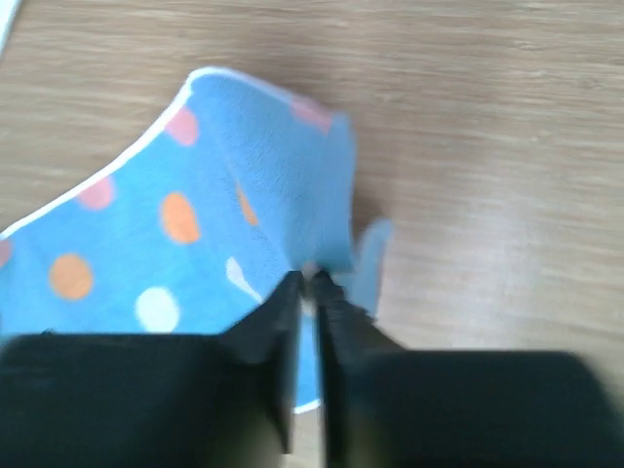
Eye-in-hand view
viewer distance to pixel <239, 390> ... 0.054 meters
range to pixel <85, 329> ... 0.366 meters
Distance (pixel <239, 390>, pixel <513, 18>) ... 0.286 meters
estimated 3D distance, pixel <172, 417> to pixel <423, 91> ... 0.270 meters
